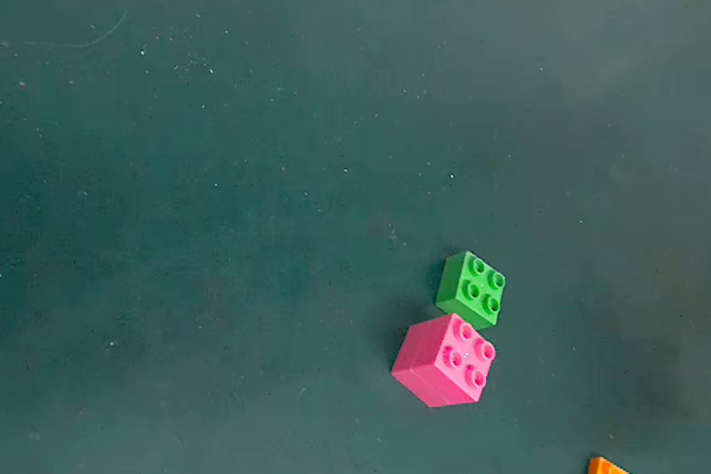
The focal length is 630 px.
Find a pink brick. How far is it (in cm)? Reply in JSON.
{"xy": [445, 353], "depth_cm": 31.5}
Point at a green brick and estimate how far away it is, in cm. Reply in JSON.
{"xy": [470, 296], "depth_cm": 35.6}
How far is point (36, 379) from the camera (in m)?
0.260
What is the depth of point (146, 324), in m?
0.287
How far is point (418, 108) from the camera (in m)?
0.410
